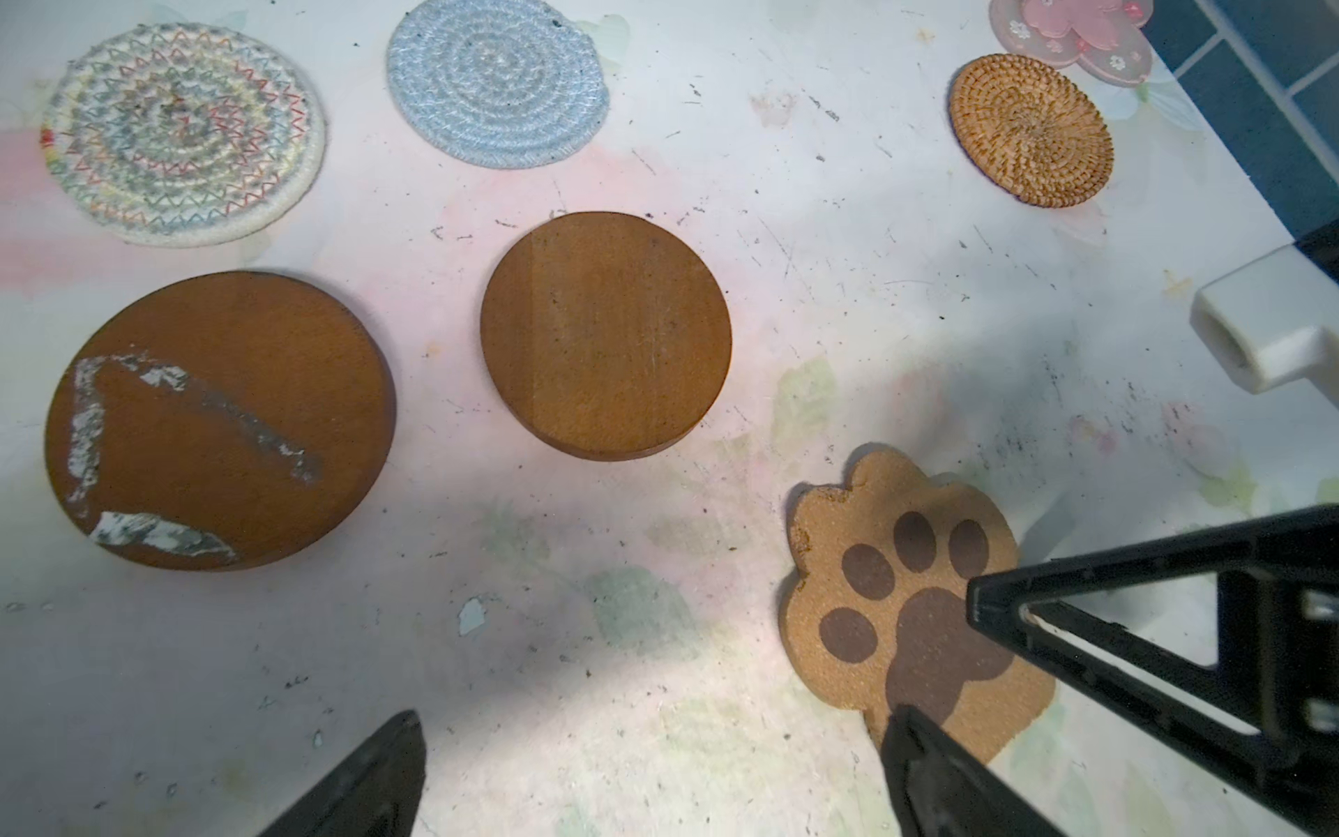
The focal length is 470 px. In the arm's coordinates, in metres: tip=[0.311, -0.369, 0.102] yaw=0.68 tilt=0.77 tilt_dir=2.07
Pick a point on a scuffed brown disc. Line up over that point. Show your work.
Scuffed brown disc: pixel (220, 423)
Spot straight below the gripper: (609, 669)
Error right in the image ≈ -0.141 m
Error up in the image ≈ 0.082 m
Image right, in the arm's axes = (cos(yaw), sin(yaw)) = (cos(0.68), sin(0.68)) = (0.778, 0.629)
Image up, in the arm's axes = (-sin(yaw), cos(yaw)) = (-0.629, 0.778)
Move = error right · image right + error up · image up = -0.141 · (0.778, 0.629) + 0.082 · (-0.629, 0.778) = (-0.161, -0.025) m
Goal = tip + move = (0.311, -0.369) + (-0.161, -0.025) = (0.150, -0.394) m
Distance to move = √((-0.161)² + (-0.025)²) = 0.163 m
Already lined up (within 0.02 m)? 0.163 ≥ 0.02, so no
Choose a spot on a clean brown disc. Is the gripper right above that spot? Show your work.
Clean brown disc: pixel (607, 318)
Spot straight below the gripper: (609, 669)
Error right in the image ≈ -0.005 m
Error up in the image ≈ 0.131 m
Image right, in the arm's axes = (cos(yaw), sin(yaw)) = (cos(0.68), sin(0.68)) = (0.778, 0.629)
Image up, in the arm's axes = (-sin(yaw), cos(yaw)) = (-0.629, 0.778)
Move = error right · image right + error up · image up = -0.005 · (0.778, 0.629) + 0.131 · (-0.629, 0.778) = (-0.086, 0.099) m
Goal = tip + move = (0.311, -0.369) + (-0.086, 0.099) = (0.225, -0.270) m
Distance to move = √((-0.086)² + 0.099²) = 0.131 m
Lined up (within 0.02 m)? 0.131 ≥ 0.02, so no
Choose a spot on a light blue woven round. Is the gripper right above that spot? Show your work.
Light blue woven round: pixel (499, 91)
Spot straight below the gripper: (609, 669)
Error right in the image ≈ -0.058 m
Error up in the image ≈ 0.245 m
Image right, in the arm's axes = (cos(yaw), sin(yaw)) = (cos(0.68), sin(0.68)) = (0.778, 0.629)
Image up, in the arm's axes = (-sin(yaw), cos(yaw)) = (-0.629, 0.778)
Move = error right · image right + error up · image up = -0.058 · (0.778, 0.629) + 0.245 · (-0.629, 0.778) = (-0.199, 0.154) m
Goal = tip + move = (0.311, -0.369) + (-0.199, 0.154) = (0.112, -0.215) m
Distance to move = √((-0.199)² + 0.154²) = 0.252 m
Lined up (within 0.02 m)? 0.252 ≥ 0.02, so no
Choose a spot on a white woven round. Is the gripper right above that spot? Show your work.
White woven round: pixel (183, 129)
Spot straight below the gripper: (609, 669)
Error right in the image ≈ -0.183 m
Error up in the image ≈ 0.203 m
Image right, in the arm's axes = (cos(yaw), sin(yaw)) = (cos(0.68), sin(0.68)) = (0.778, 0.629)
Image up, in the arm's axes = (-sin(yaw), cos(yaw)) = (-0.629, 0.778)
Move = error right · image right + error up · image up = -0.183 · (0.778, 0.629) + 0.203 · (-0.629, 0.778) = (-0.270, 0.043) m
Goal = tip + move = (0.311, -0.369) + (-0.270, 0.043) = (0.041, -0.326) m
Distance to move = √((-0.270)² + 0.043²) = 0.273 m
Lined up (within 0.02 m)? 0.273 ≥ 0.02, so no
